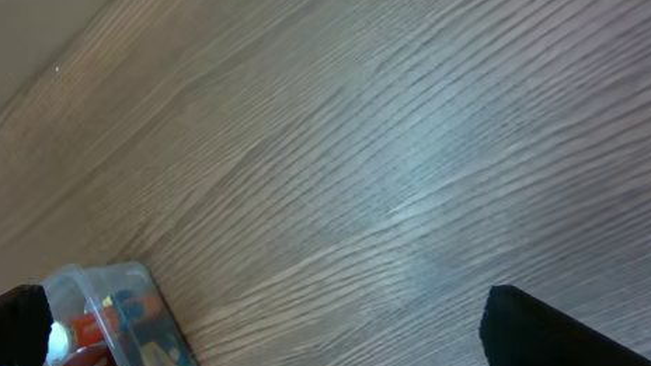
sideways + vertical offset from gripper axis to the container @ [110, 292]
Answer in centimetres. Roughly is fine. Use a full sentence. Aligning the claw with the container @ [110, 292] in the end effector's frame takes 15 centimeters left and 26 centimeters down.
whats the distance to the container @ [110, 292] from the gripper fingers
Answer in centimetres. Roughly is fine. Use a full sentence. From the fingertips, the distance to the container @ [110, 292] comes to 41 centimeters.
